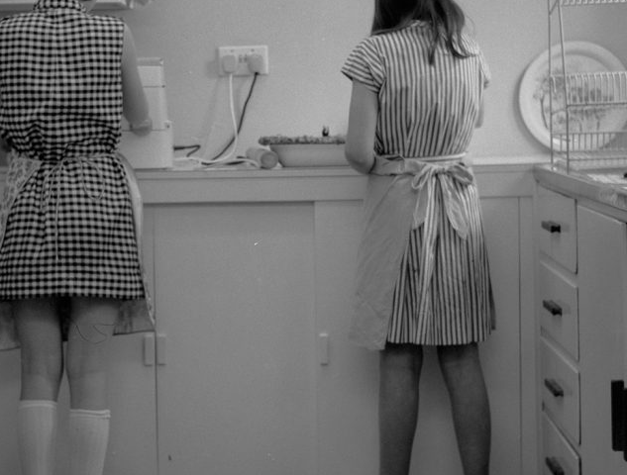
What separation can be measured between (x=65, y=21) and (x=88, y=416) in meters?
0.89

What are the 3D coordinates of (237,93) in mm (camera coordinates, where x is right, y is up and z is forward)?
(-214, 405, 3644)

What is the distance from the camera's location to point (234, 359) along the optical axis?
3.20m

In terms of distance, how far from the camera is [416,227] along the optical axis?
2.93 metres

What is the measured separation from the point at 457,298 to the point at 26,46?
3.66 feet

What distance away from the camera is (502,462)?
3222 millimetres

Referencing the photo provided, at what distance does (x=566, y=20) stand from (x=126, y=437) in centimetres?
166

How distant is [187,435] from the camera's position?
3206 millimetres

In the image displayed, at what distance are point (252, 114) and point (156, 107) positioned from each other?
1.71 feet

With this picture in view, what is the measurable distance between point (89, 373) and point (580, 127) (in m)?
1.30

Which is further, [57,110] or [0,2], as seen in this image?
[0,2]

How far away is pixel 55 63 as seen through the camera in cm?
283

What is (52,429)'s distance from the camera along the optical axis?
9.70 ft

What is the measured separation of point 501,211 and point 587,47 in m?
0.70

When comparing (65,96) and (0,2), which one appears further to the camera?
(0,2)

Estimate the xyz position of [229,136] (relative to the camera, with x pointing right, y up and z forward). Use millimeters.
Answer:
(-238, 287, 3658)

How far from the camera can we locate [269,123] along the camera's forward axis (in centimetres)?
365

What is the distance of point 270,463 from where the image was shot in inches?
127

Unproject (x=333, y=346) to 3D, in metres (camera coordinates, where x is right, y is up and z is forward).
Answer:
(0.05, -0.27, 3.19)

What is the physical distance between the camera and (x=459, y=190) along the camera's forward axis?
9.76 ft

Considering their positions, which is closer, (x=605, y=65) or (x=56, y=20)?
(x=56, y=20)
